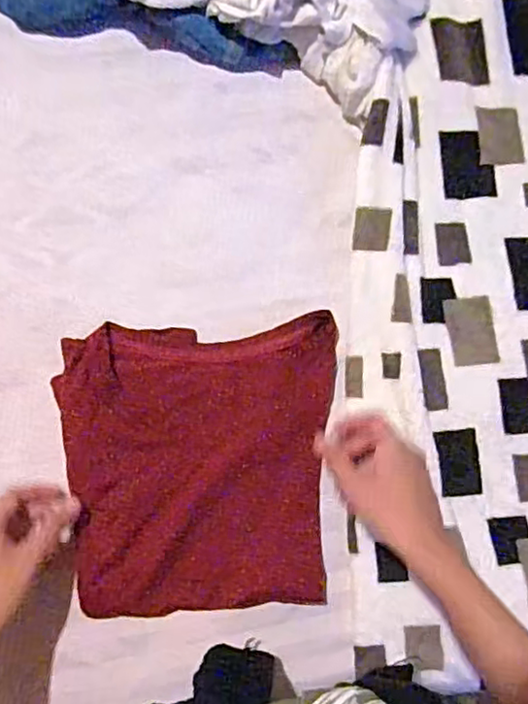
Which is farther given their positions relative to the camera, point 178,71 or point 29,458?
point 178,71

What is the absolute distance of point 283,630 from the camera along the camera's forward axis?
1.669ft

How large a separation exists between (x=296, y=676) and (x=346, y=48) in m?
0.52

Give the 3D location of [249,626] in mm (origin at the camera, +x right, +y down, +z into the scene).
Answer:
(-12, 228, 509)

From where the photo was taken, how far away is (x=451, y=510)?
1.742ft

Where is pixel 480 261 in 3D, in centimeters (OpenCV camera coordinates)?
(19.2, -7.7, 57.3)

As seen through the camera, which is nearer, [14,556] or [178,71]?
[14,556]

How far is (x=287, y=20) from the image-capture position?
0.55 metres

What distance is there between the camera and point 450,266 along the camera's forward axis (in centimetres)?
57.2

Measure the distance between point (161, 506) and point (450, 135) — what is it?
407 mm

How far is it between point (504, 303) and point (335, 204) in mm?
172

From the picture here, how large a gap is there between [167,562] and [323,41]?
445 mm

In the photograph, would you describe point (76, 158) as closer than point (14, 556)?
No

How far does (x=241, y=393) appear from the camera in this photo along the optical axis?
0.53m

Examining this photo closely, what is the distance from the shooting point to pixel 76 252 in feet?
1.80

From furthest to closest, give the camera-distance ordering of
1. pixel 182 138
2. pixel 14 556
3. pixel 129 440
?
1. pixel 182 138
2. pixel 129 440
3. pixel 14 556

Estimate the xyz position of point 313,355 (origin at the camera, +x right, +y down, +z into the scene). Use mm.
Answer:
(42, 5, 535)

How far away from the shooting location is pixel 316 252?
1.846ft

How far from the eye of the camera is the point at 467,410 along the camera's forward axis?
0.55 m

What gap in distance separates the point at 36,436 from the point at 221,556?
0.18 metres

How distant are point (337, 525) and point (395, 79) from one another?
375mm

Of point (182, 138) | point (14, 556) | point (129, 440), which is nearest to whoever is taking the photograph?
point (14, 556)

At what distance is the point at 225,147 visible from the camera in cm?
57.8
